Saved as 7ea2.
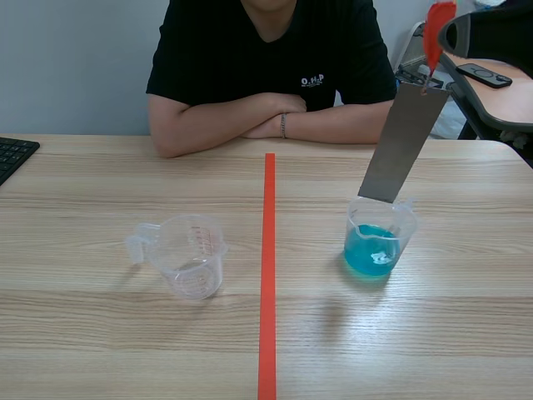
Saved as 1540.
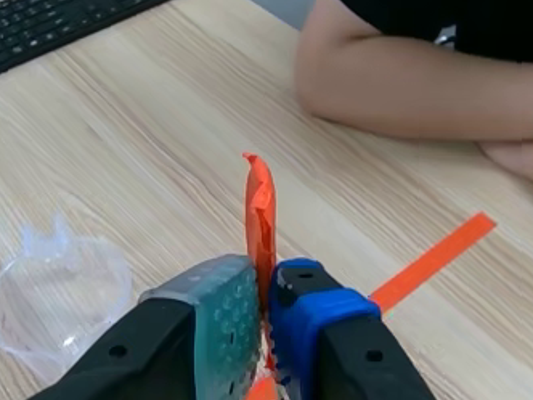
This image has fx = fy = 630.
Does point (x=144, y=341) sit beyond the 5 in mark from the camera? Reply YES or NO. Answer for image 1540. NO.
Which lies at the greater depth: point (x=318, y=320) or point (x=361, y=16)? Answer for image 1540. Point (x=361, y=16).
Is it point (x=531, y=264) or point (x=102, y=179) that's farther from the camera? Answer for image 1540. Point (x=102, y=179).
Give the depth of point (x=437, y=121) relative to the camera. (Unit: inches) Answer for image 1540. About 21.7 in.
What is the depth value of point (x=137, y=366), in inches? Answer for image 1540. About 3.3 in.
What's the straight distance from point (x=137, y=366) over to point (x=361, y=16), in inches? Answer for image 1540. About 20.0 in.
